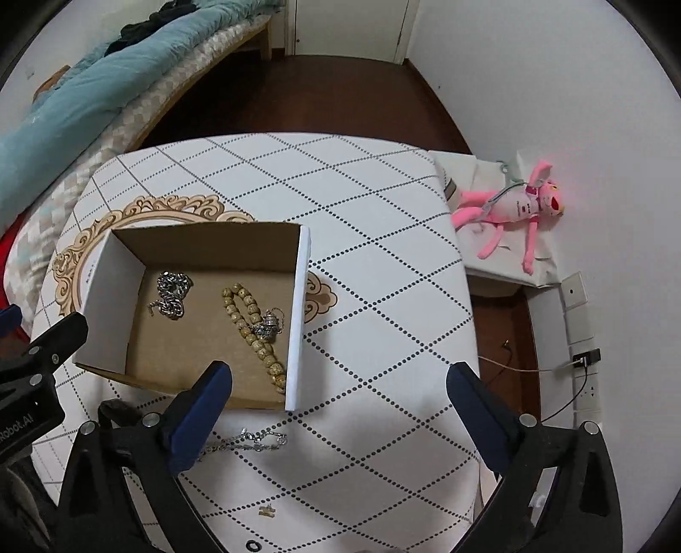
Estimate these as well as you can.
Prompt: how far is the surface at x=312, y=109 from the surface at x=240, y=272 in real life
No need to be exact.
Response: 120 cm

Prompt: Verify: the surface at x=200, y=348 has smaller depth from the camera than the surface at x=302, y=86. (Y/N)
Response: Y

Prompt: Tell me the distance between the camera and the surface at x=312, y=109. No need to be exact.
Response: 106 cm

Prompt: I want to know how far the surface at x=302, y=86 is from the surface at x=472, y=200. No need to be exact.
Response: 121 cm

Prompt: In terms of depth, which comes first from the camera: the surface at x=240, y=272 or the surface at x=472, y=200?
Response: The surface at x=240, y=272

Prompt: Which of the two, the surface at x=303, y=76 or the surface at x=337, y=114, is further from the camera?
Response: The surface at x=303, y=76

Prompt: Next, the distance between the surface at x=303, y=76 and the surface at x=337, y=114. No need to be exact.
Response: 56 cm

